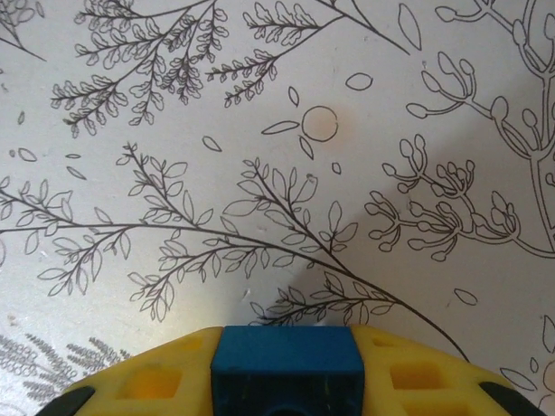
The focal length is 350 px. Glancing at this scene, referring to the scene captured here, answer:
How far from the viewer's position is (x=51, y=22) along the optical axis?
8.9 cm

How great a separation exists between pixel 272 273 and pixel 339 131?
0.133 feet

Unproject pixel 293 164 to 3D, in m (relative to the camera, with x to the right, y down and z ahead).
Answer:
(0.004, -0.011, 0.090)

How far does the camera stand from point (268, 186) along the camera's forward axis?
0.09m

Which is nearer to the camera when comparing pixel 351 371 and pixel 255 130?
pixel 351 371

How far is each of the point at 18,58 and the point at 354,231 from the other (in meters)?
0.10

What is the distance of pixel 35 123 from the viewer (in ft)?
0.30

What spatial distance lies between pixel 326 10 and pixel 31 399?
5.31 inches

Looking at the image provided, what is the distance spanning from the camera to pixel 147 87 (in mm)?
90

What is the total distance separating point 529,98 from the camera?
0.276 feet

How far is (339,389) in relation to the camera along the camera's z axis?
7.0 cm

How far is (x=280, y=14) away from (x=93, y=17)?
0.155ft

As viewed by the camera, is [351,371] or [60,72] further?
[60,72]

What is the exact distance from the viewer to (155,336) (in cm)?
9.8

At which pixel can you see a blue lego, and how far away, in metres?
(287, 361), 0.074 metres

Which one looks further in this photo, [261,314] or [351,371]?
[261,314]

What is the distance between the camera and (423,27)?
0.275 feet

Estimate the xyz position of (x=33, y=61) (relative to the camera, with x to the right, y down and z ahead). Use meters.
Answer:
(-0.063, -0.038, 0.091)
